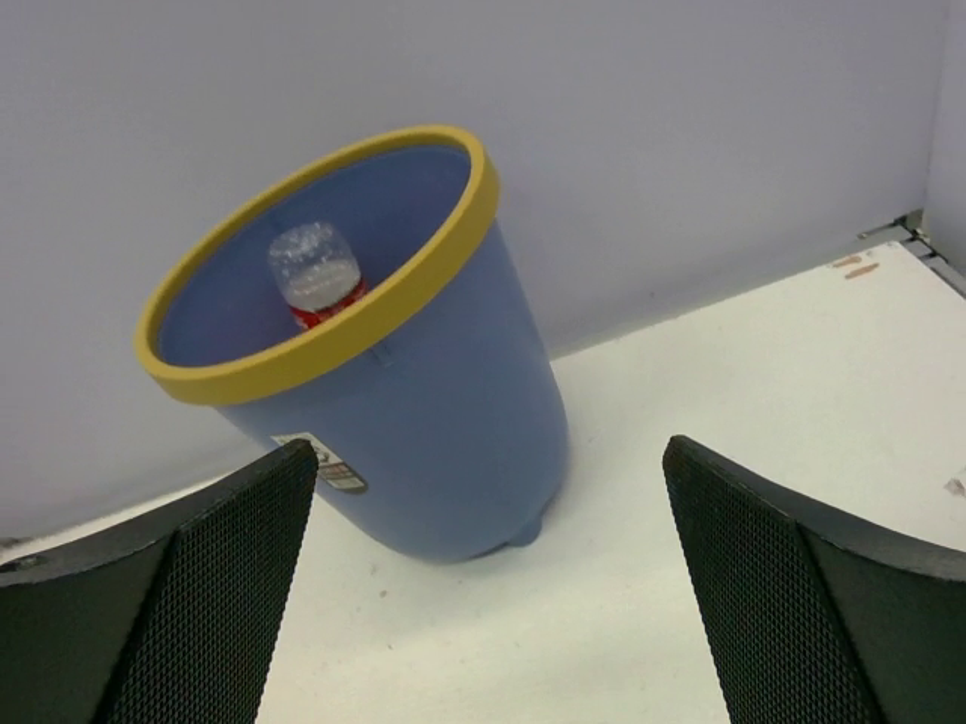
<question>If this photo were flipped left to right, which half would the red-labelled bottle @ 313,264 appear in, left or right?
(1) left
(2) right</question>
<answer>2</answer>
<question>From the camera's point of view, which way should the gripper move to get away from the red-labelled bottle @ 313,264, left or right?
(1) right
(2) left</question>
<answer>1</answer>
